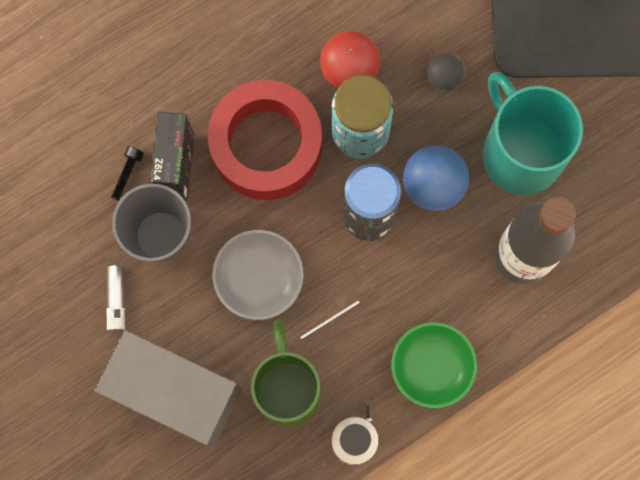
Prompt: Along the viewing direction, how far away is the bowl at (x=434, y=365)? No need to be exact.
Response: ~1.4 m.

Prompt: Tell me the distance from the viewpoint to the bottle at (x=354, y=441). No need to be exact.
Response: ~1.3 m.

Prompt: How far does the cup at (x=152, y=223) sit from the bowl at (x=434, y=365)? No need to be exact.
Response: ~0.3 m.

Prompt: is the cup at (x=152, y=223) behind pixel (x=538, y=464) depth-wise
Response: Nope.

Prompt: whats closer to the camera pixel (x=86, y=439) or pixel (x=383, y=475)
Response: Pixel (x=86, y=439).

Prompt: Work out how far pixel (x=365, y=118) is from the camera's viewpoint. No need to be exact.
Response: ~1.4 m.

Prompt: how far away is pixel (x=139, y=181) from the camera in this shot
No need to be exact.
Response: ~1.5 m.

